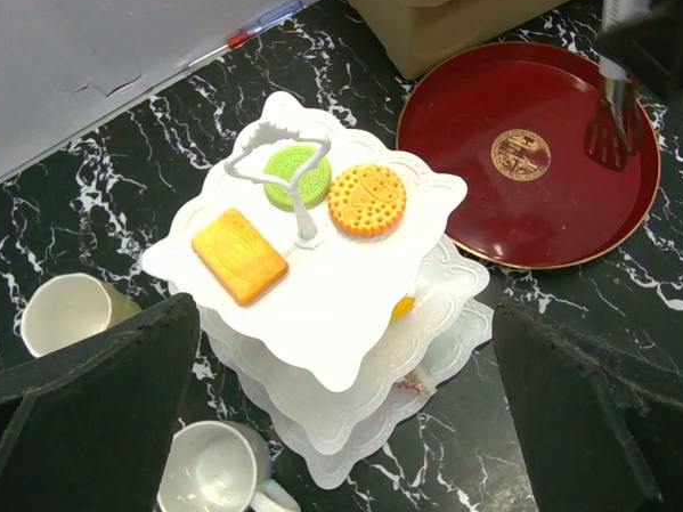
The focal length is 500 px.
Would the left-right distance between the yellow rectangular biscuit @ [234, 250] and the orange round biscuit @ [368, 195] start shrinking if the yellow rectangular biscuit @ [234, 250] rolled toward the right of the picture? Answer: yes
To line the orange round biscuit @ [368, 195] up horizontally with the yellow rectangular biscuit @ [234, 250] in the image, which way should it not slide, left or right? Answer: right
